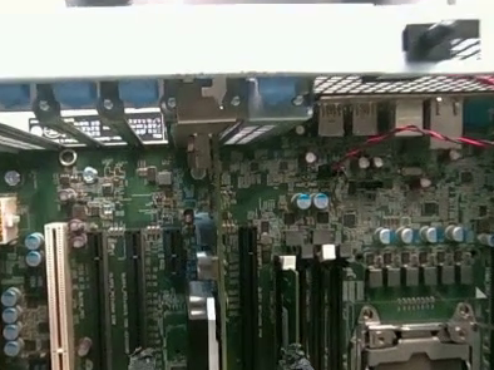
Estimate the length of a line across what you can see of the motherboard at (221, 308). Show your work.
Physical size: about 27.2 cm
Edges: (3, 328), (491, 284)
Size in the image = sqrt((491 - 3)^2 + (328 - 284)^2) = 490 px
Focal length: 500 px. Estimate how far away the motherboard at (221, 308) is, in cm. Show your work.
Depth = focal length * physical size / size in the image = 500 * 27.2 / 490 = 27.8 cm
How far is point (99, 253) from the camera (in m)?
0.263
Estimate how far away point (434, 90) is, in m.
0.234
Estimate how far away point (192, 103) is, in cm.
16.0
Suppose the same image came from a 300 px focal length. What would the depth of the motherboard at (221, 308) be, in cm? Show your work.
Depth = focal length * physical size / size in the image = 300 * 27.2 / 490 = 16.7 cm
